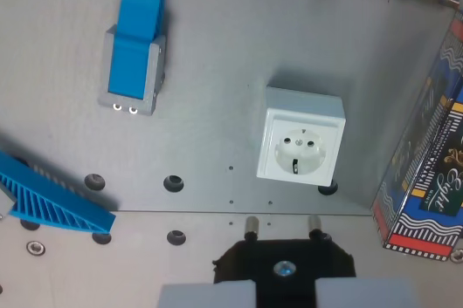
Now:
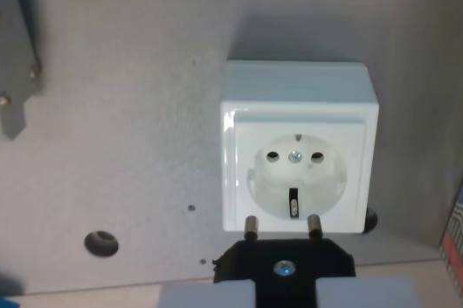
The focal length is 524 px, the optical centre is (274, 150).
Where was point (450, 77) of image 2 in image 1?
[385, 110]
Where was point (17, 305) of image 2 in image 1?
[114, 217]
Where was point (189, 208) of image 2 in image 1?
[229, 167]
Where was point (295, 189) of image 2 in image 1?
[296, 160]
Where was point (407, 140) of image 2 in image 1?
[359, 142]
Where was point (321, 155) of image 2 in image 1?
[312, 143]
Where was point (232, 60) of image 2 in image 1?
[270, 87]
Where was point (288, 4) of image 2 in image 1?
[304, 62]
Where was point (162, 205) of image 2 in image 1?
[214, 164]
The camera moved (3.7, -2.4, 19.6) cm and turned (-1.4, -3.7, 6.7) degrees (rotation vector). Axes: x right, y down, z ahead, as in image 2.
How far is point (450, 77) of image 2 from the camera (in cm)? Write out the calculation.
Match in image 1: (385, 110)
Lens distortion: small
With the camera's turn undone = (385, 110) rotated by (1.4, 3.7, -6.7) degrees = (415, 81)
Parallax in x = 415 - 450 = -35 px
Pixels from centre = 415 - 274 = 141 px
Depth = (focal length · move right - pixels from centre · move ahead) / parallax = (524 · 3.7 - 141 · 19.6) / (-35) = (1938.8 - 2763.6) / (-35) = -824.8 / (-35) = 23.6 cm
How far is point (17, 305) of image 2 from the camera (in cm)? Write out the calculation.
Match in image 1: (114, 217)
Lens distortion: small
With the camera's turn undone = (114, 217) rotated by (1.4, 3.7, -6.7) degrees = (159, 219)
Parallax in x = 159 - 17 = 142 px
Pixels from centre = 159 - 274 = -115 px
Depth = (focal length · move right - pixels from centre · move ahead) / parallax = (524 · 3.7 - (-115) · 19.6) / 142 = (1938.8 - (-2254)) / 142 = 4192.8 / 142 = 29.5 cm
